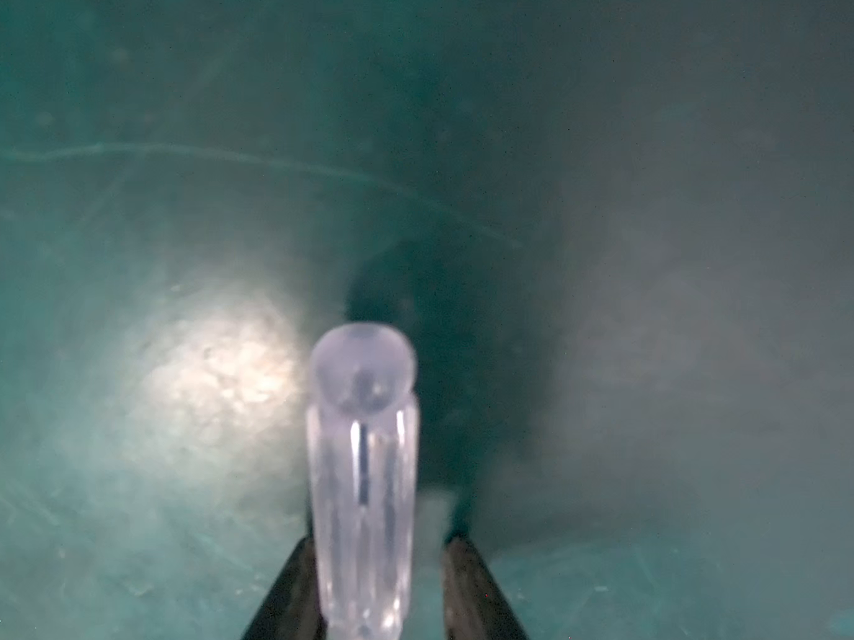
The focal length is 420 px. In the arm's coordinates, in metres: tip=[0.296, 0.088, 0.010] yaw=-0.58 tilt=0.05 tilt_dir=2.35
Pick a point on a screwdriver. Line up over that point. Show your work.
Screwdriver: pixel (363, 478)
Spot straight below the gripper: (375, 565)
Gap right in the picture ≈ -0.003 m
Gap up in the picture ≈ 0.026 m
Picture right, in the arm's axes = (cos(yaw), sin(yaw)) = (cos(-0.58), sin(-0.58)) = (0.836, -0.548)
Picture up, in the arm's axes = (-sin(yaw), cos(yaw)) = (0.548, 0.836)
Move = gap right · picture right + gap up · picture up = -0.003 · (0.836, -0.548) + 0.026 · (0.548, 0.836) = (0.012, 0.023) m
Target = tip + move = (0.296, 0.088) + (0.012, 0.023) = (0.308, 0.111) m
Distance to move = √(0.012² + 0.023²) = 0.026 m
Lined up already (within 0.02 m)? 0.026 ≥ 0.02, so no
